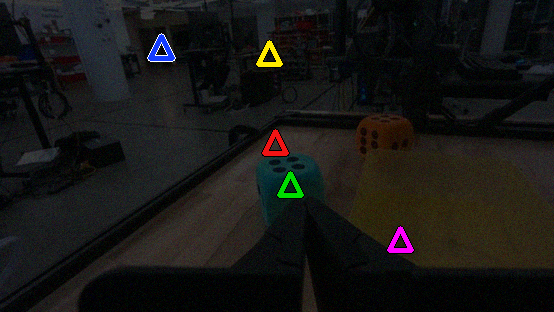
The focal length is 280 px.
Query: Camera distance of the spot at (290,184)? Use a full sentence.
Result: The spot at (290,184) sits 34.6 centimetres from the camera.
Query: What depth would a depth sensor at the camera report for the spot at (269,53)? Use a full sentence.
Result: From where the picture was taken, the spot at (269,53) is about 524.3 centimetres away.
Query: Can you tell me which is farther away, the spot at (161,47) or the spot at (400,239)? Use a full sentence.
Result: Between the spot at (400,239) and the spot at (161,47), the one that lies farther from the camera is the spot at (161,47).
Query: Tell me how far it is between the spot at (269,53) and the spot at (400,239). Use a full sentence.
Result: The actual distance between the spot at (269,53) and the spot at (400,239) is close to 533.1 centimetres.
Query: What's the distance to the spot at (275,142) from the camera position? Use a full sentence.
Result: The picture puts the spot at (275,142) at a depth of 69.8 centimetres.
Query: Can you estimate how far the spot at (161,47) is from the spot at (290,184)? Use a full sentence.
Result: The actual distance between the spot at (290,184) and the spot at (161,47) is close to 699.0 centimetres.
